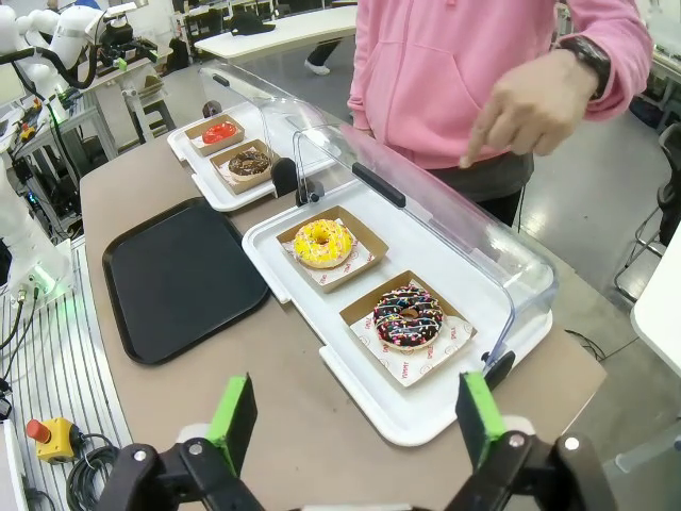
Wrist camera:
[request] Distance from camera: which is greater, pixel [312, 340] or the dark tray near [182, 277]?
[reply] The dark tray near [182, 277]
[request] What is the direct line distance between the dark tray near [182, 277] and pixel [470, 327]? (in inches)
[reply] About 19.3 in
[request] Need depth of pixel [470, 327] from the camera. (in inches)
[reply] About 18.2 in
